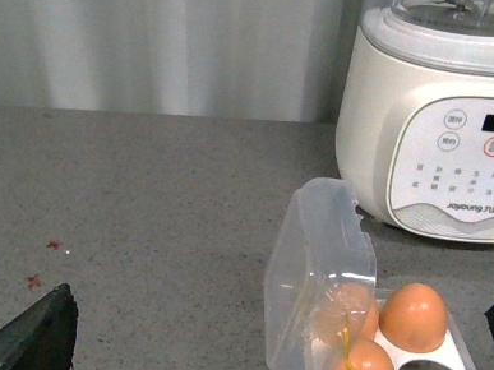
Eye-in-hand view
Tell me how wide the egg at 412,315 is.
Close to 4.1 cm.

